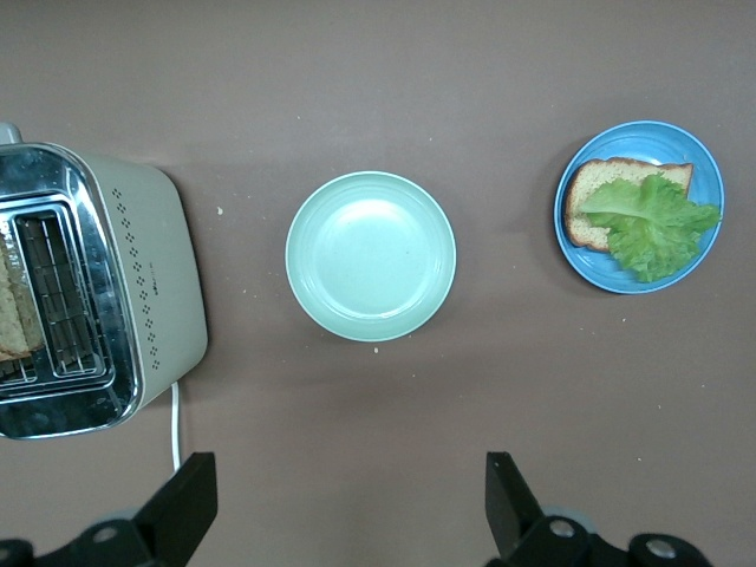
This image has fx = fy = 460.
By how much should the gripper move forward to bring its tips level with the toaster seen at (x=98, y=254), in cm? 21.5
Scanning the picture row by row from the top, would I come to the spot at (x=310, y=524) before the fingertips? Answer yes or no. No
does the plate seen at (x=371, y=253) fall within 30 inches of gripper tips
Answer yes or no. Yes
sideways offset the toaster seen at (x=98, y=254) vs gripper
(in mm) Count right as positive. -222
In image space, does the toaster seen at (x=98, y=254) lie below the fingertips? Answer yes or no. No
